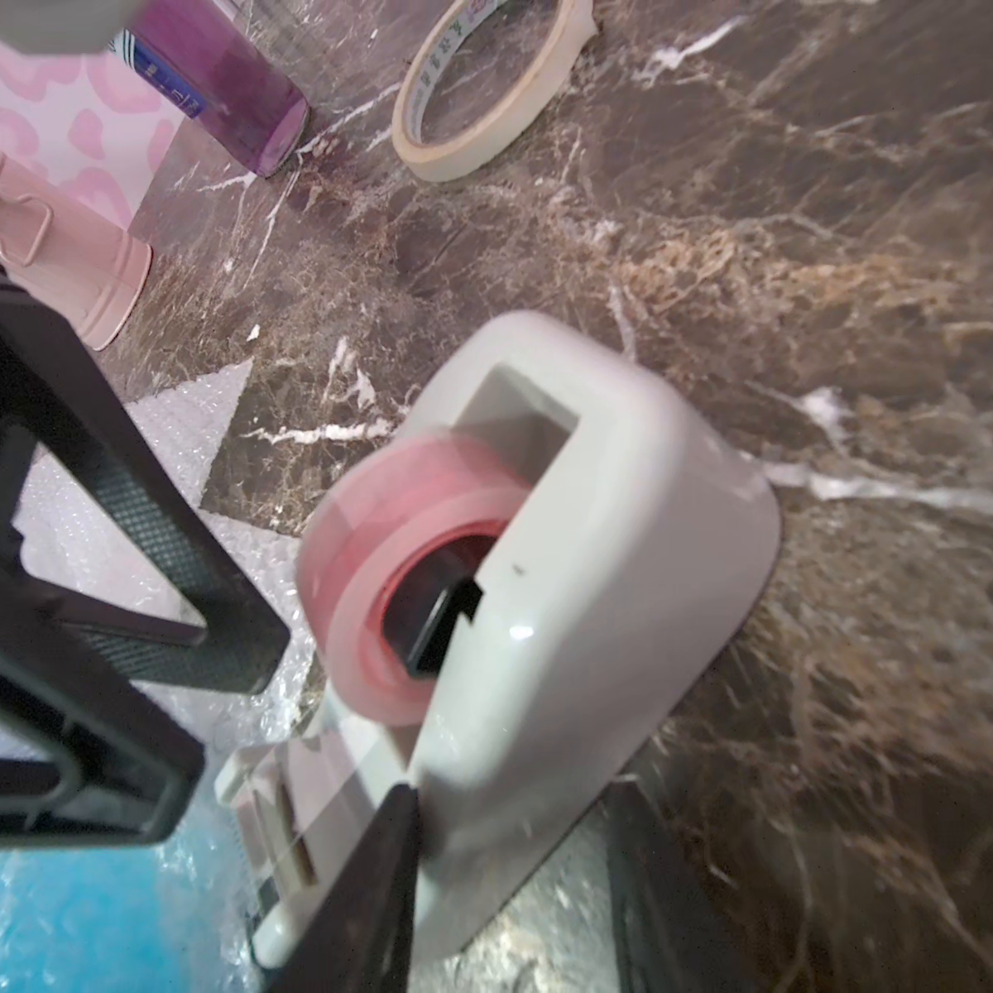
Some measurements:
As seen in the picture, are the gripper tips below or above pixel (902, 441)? below
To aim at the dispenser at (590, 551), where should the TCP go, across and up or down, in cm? right: 1.0, up: 4.8
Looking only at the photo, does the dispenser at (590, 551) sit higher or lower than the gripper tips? higher
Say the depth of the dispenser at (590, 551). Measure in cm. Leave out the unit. 7.5
